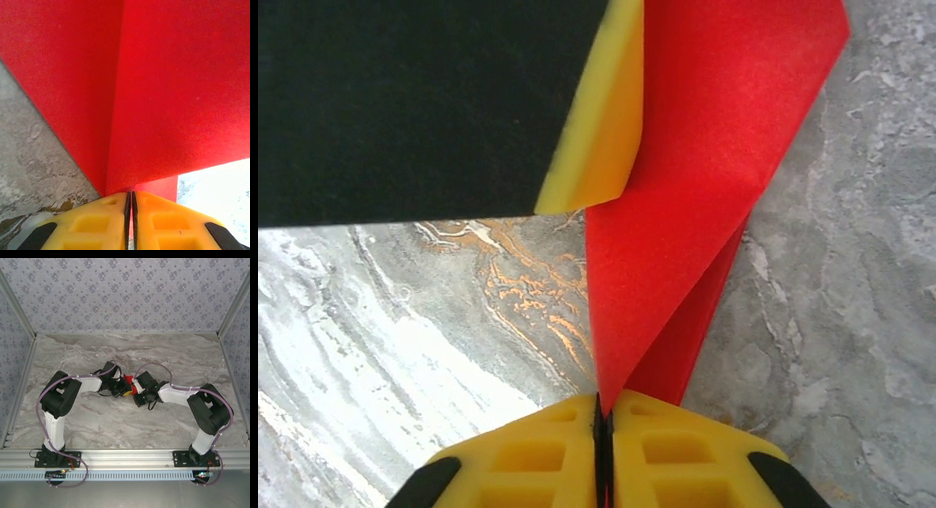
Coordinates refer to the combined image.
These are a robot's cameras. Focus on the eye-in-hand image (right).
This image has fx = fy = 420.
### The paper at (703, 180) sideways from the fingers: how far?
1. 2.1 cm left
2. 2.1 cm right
2

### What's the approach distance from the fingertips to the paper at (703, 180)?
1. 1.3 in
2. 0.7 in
2

